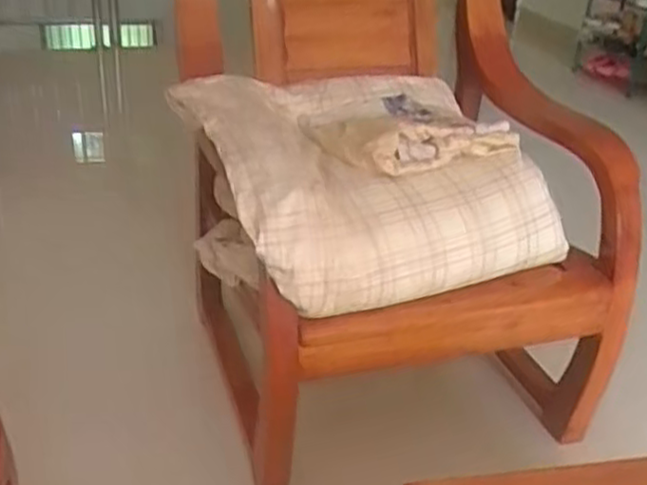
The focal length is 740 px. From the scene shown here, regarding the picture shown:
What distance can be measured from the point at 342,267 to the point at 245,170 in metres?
0.196

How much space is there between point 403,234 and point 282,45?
1.685 ft

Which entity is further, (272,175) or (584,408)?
(584,408)

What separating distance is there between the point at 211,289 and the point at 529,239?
2.277 ft

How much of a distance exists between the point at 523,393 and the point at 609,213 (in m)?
0.367

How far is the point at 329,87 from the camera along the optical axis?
4.252 ft

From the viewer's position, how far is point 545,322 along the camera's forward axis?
1166 millimetres

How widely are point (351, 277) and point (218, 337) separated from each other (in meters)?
0.712

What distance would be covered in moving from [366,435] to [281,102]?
0.627 meters

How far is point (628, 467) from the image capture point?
75.2 centimetres

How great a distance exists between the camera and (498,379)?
135.6 centimetres

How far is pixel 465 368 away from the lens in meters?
1.362

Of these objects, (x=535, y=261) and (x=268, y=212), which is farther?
(x=535, y=261)

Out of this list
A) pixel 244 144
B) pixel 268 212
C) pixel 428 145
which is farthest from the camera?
pixel 244 144

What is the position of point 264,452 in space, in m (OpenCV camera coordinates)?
(-0.095, 0.337, 1.188)

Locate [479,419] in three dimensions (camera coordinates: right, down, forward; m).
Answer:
(0.284, 0.325, 1.374)

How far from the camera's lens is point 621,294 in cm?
118.9

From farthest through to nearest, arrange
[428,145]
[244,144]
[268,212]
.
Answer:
[244,144] > [428,145] > [268,212]

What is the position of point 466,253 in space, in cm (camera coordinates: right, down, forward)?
(20.7, 1.7, 108.9)

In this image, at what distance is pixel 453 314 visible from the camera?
1118 millimetres

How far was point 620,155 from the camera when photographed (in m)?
1.189

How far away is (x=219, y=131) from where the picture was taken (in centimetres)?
121.7
